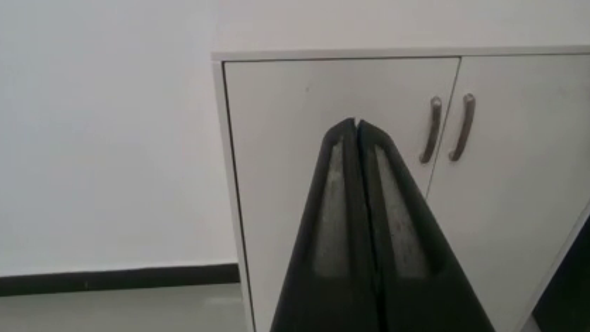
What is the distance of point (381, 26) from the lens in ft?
1.36

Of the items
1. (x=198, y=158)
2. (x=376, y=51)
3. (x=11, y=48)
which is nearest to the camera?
(x=376, y=51)

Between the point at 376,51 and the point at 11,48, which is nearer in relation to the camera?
the point at 376,51

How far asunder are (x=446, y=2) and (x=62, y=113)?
0.55 m

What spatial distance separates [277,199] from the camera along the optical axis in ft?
1.59

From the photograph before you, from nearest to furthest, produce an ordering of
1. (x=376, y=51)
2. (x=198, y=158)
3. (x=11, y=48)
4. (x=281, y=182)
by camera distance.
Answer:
(x=376, y=51), (x=281, y=182), (x=11, y=48), (x=198, y=158)

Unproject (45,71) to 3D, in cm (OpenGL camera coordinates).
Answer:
(-33.8, 12.9, -64.5)

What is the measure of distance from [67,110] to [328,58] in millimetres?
470

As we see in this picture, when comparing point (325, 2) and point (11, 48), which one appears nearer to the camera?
point (325, 2)

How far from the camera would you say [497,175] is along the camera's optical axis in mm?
500

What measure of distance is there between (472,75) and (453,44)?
0.124 feet

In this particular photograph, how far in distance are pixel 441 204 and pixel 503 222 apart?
0.10 meters

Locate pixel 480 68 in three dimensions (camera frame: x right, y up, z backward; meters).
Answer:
(0.168, 0.088, -0.407)

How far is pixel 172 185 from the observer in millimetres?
798

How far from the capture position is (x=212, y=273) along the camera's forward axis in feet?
3.10

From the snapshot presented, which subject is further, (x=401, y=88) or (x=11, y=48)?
(x=11, y=48)

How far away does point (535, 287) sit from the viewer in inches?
25.96

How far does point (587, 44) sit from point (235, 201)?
36.4 cm

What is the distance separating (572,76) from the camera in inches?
16.60

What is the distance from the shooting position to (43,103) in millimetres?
677

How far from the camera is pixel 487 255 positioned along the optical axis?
0.60 metres

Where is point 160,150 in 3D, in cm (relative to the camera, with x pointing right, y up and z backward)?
(-21.2, 2.5, -74.6)

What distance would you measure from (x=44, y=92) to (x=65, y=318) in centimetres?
48.0
